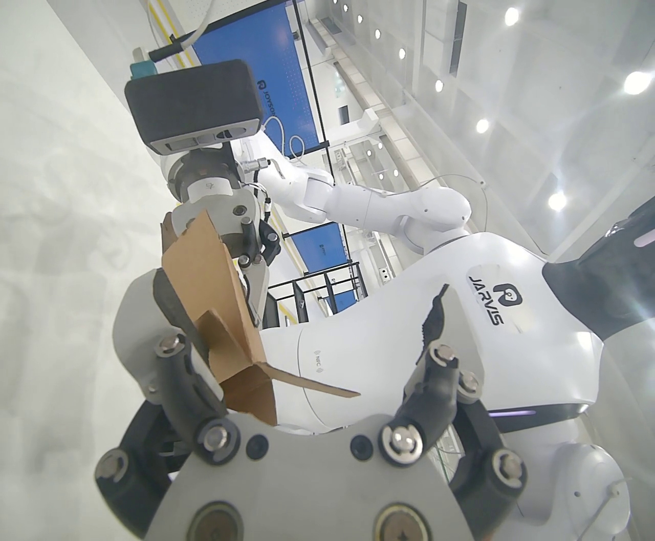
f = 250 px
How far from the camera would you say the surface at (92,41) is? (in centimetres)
118.8cm.
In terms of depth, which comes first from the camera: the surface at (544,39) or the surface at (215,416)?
The surface at (215,416).
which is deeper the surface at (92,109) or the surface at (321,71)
The surface at (321,71).
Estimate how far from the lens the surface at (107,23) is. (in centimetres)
133.1cm.
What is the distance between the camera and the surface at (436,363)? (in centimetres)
7.5cm.
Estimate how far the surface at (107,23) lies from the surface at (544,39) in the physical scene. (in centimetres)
434.1cm.
